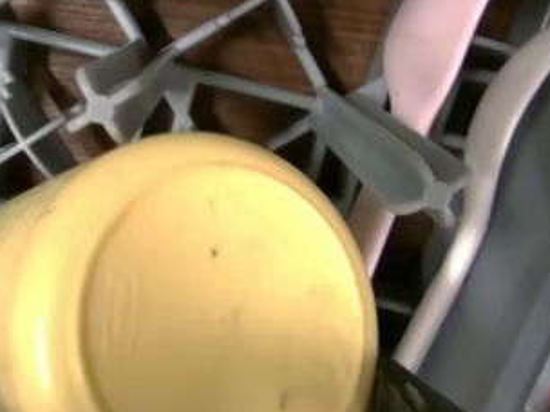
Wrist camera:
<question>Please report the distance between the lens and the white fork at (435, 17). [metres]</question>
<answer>0.151 m.</answer>
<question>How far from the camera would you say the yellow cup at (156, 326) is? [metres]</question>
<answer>0.079 m.</answer>
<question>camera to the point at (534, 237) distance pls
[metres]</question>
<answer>0.150 m.</answer>
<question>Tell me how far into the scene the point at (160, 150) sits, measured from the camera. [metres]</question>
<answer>0.083 m.</answer>
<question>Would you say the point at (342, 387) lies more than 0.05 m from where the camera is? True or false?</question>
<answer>True.</answer>
